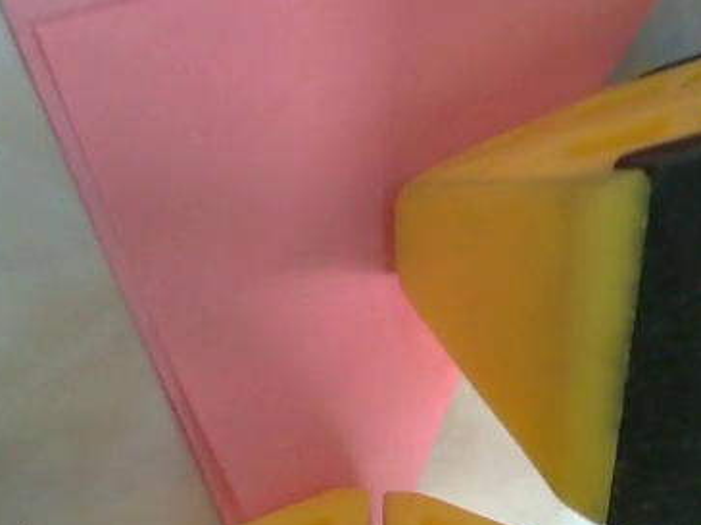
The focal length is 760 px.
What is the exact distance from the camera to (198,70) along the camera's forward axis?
8.1cm

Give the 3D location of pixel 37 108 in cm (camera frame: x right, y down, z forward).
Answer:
(-3.1, -1.5, 7.5)

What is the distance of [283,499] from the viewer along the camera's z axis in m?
0.100

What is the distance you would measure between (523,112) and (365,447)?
51 millimetres

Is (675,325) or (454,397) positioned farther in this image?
(454,397)

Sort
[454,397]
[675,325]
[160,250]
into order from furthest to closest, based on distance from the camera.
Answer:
[454,397], [160,250], [675,325]

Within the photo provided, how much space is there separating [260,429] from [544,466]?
38mm

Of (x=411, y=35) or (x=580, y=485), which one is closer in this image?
(x=580, y=485)

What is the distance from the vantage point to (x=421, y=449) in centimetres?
10.9

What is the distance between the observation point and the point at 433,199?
83 millimetres

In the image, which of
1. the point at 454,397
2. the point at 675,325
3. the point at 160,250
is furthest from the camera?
the point at 454,397

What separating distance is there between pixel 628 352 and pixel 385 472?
5.4 cm

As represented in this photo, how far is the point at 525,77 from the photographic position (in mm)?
101

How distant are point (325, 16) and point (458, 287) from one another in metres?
0.034

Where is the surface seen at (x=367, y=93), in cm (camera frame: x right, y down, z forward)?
(0.2, -2.0, 9.1)

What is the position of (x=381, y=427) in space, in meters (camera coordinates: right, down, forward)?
(0.004, 0.023, 0.104)

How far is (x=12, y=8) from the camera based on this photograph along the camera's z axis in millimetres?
72

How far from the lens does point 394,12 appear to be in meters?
0.090

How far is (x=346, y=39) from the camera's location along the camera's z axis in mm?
88

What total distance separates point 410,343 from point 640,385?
4.5cm

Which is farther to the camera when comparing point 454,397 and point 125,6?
point 454,397

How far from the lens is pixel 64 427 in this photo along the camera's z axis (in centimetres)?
8.4
